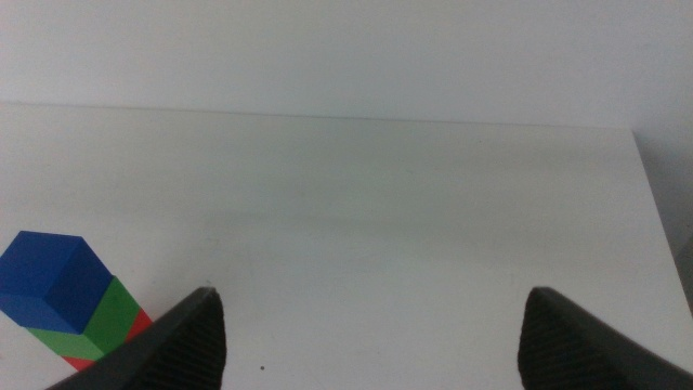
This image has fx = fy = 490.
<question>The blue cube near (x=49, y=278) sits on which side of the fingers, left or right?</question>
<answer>left</answer>
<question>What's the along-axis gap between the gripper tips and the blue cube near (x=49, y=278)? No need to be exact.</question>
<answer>183 millimeters</answer>
